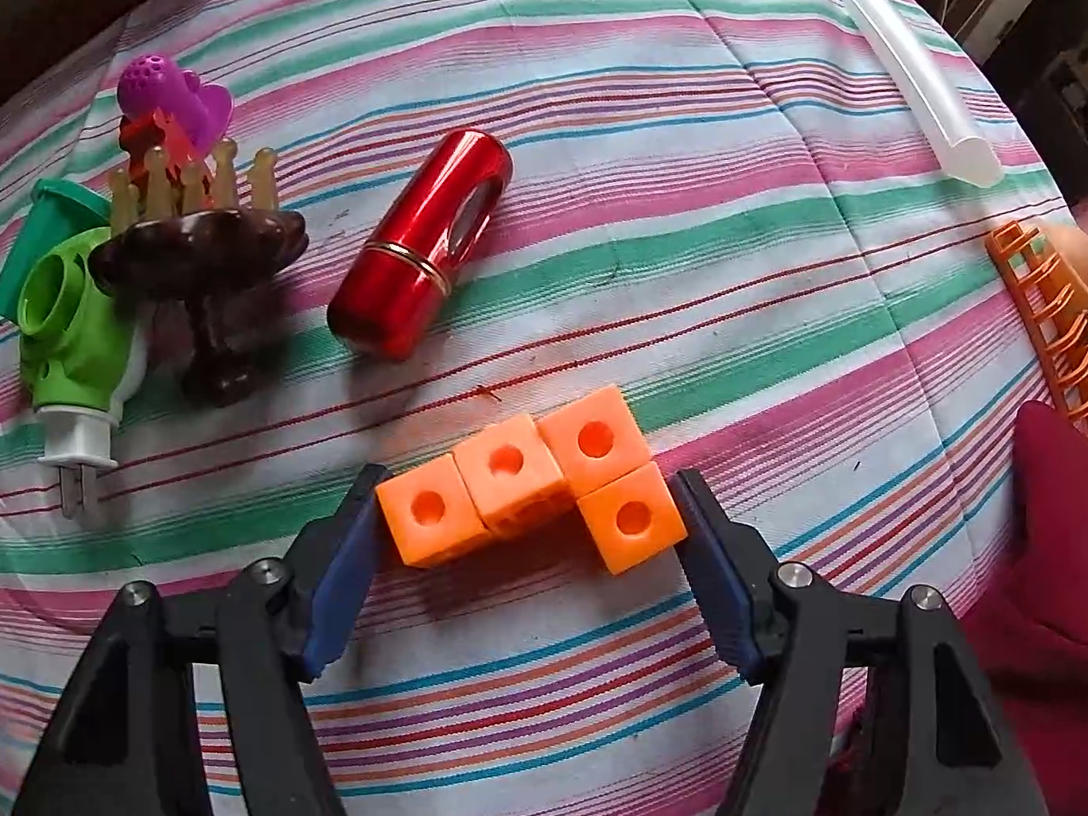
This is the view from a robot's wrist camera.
Q1. Which way should the camera pan to bring the brown comb-like toy to the centre of the view, right or left? Format: JSON
A1. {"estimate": "left"}

Q2. Suppose the picture is reflected across a vertical line. Would the orange linked cubes then sit to the left or right of the brown comb-like toy? Format: JSON
A2. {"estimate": "left"}

